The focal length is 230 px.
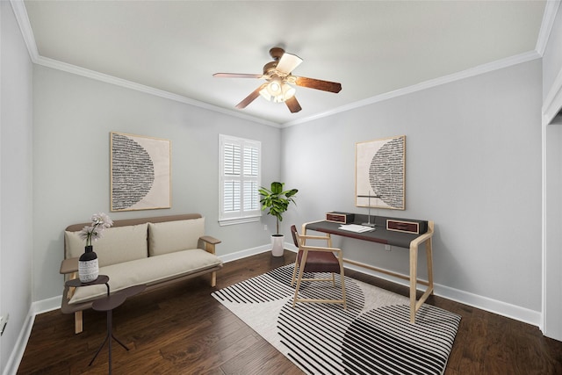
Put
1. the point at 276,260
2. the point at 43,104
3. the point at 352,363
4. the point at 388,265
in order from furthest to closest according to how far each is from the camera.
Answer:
the point at 276,260 > the point at 388,265 > the point at 43,104 > the point at 352,363

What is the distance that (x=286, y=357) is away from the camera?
5.91 feet

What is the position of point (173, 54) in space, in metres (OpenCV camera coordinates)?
(-1.10, -1.35, 2.30)

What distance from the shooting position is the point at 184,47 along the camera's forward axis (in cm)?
218

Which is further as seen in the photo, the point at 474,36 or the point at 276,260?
the point at 276,260

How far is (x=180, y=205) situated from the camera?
3492 millimetres

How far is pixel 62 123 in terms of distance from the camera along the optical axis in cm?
253

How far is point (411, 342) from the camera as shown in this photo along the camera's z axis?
76.7 inches

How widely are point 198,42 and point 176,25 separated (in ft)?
0.78

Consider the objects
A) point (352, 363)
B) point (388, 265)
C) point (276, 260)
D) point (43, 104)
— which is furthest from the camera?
point (276, 260)

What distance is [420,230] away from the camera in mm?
2662

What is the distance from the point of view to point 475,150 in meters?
2.56

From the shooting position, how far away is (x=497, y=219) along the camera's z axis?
8.02 feet

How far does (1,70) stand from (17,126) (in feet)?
1.71

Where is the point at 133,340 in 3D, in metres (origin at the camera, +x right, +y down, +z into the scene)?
(-1.30, 1.35, 1.99)

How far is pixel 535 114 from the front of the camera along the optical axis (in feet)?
7.33

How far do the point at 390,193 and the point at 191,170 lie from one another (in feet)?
9.96

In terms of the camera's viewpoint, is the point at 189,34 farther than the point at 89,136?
No

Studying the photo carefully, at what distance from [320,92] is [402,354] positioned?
303 cm

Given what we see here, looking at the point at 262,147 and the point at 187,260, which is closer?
the point at 187,260

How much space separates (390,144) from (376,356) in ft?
8.35

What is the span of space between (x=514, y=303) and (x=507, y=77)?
236 cm

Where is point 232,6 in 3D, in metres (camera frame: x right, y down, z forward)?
(-0.36, -1.33, 1.67)
